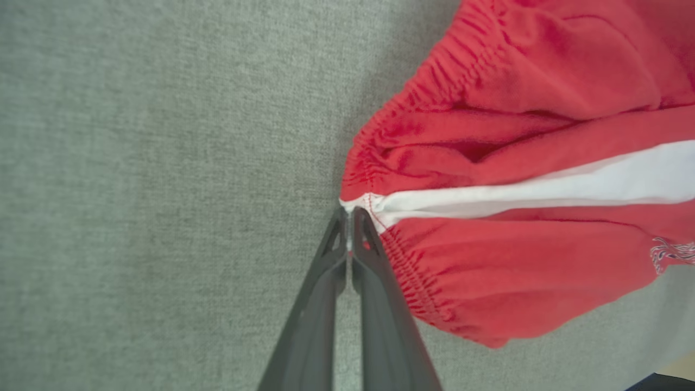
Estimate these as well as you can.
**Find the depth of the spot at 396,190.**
102 mm.

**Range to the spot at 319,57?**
94 mm.

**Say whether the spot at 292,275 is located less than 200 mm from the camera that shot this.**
Yes.

